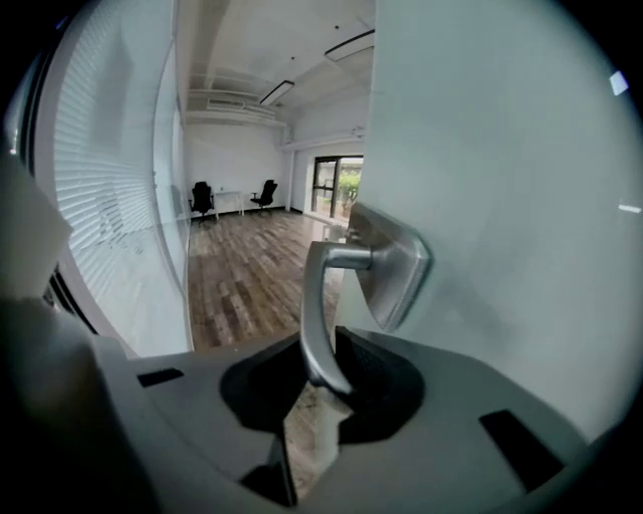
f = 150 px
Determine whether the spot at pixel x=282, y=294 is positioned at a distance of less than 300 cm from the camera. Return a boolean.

true

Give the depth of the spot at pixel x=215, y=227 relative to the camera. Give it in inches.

128.8 in

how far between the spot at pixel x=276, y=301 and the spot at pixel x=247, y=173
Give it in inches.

174.8 in

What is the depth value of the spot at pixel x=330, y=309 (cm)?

150.7 cm

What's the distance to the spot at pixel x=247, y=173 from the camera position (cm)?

415.1 cm

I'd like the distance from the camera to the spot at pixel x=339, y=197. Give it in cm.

404.4 cm

